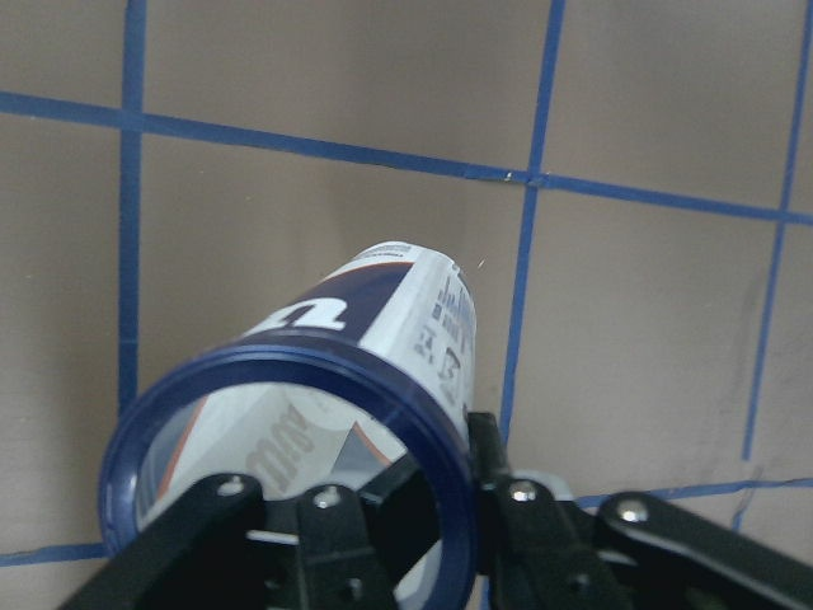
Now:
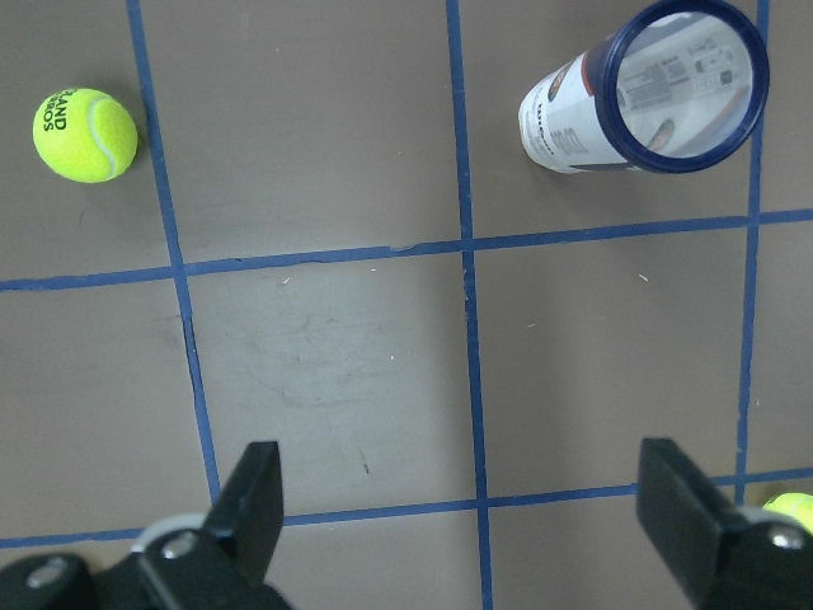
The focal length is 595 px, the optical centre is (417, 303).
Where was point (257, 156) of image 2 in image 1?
out of view
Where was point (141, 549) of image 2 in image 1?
on the gripper
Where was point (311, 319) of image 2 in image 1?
out of view
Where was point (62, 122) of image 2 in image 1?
out of view
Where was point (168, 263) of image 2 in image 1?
out of view
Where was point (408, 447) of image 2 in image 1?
out of view
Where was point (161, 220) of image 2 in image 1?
out of view
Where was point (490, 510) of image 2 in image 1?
out of view
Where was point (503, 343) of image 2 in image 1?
out of view
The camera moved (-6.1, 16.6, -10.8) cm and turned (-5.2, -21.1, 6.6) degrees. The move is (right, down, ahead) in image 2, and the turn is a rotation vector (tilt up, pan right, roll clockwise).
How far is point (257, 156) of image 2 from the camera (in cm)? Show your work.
In image 1: out of view, so can't triangulate
Depth by eye ~ 46.9 cm
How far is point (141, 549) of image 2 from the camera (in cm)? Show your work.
In image 1: it moves with the camera, so can't triangulate
Depth by eye ~ 9.8 cm
